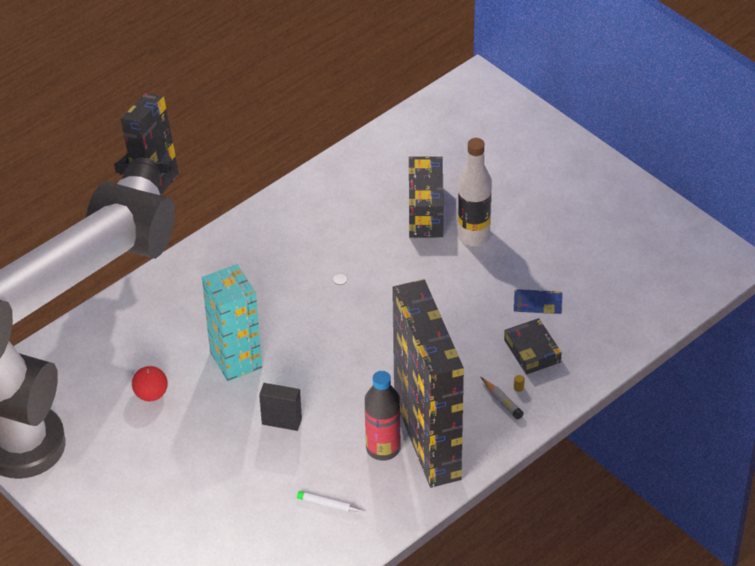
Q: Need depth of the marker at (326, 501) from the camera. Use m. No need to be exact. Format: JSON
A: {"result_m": 3.6}
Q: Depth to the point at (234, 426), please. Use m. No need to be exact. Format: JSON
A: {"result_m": 3.7}
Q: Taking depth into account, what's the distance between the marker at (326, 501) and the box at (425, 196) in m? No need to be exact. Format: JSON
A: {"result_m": 0.7}
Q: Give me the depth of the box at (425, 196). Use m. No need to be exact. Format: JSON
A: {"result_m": 4.0}
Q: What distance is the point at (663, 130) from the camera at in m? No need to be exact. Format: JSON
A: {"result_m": 4.0}
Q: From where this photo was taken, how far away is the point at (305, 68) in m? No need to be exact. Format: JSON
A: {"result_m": 5.7}
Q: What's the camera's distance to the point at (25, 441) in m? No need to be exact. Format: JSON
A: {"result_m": 3.6}
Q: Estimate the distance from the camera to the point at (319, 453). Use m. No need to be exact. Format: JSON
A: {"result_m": 3.7}
